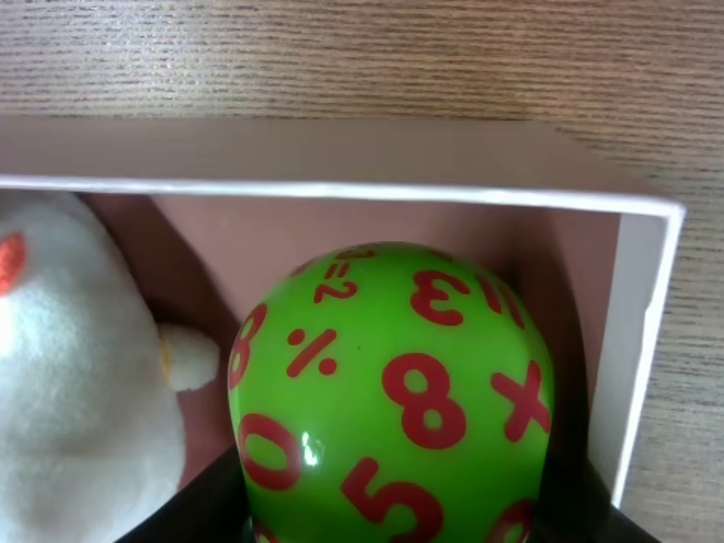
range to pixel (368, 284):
7.7 centimeters
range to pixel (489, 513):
6.7 centimeters
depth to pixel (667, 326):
15.0 centimeters
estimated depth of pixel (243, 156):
7.9 centimeters
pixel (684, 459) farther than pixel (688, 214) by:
3.0 centimeters
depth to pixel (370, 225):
15.2 centimeters
